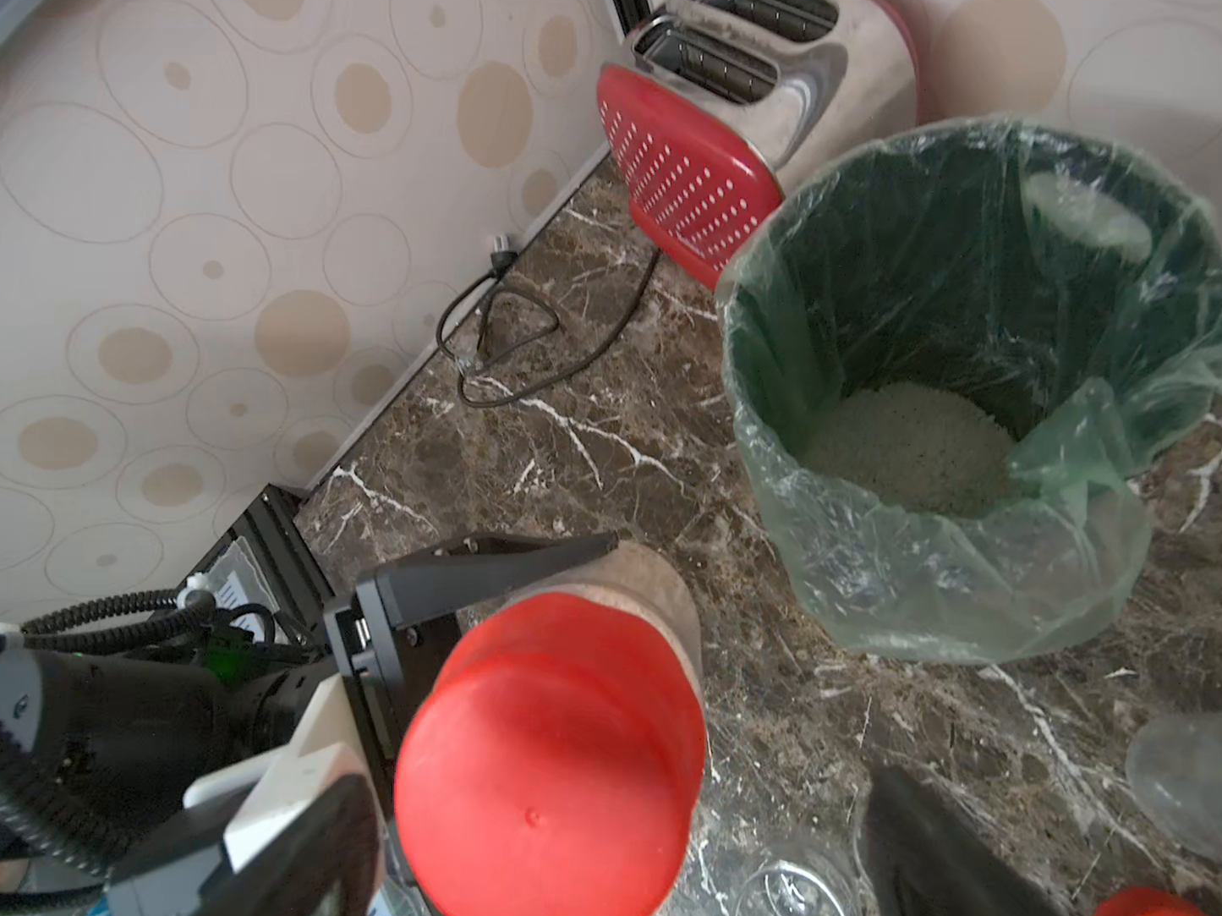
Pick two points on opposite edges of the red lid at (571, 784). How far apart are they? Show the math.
Physical span ≈ 6.2 cm
Edge pixels: (408, 731), (690, 823)
Span in the image = √((690 - 408)² + (823 - 731)²) = 297 px
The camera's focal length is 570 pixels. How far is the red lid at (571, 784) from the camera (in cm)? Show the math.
Depth = focal length × physical span / span in the image = 570 × 6.2 / 297 = 11.9 cm
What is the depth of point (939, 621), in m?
0.221
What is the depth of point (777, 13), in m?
0.436
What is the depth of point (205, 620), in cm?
27.6
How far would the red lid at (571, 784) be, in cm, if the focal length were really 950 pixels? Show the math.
Depth = focal length × physical span / span in the image = 950 × 6.2 / 297 = 19.8 cm
